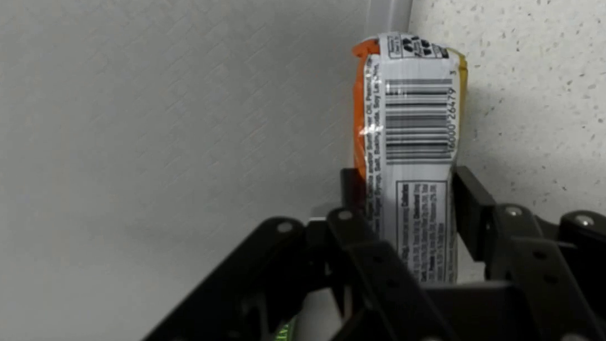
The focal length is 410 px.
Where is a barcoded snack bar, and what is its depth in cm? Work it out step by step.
Pixel: (410, 79)
Edges: (354, 159), (455, 159)
Span in pixels = 455 − 354 = 101 px
Real span ≈ 3.9 cm
Depth = focal length × real span / span in pixels = 410 × 3.9 / 101 = 15.8 cm
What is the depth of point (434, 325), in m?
0.073
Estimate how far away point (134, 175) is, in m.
0.248
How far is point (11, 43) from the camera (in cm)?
22.7
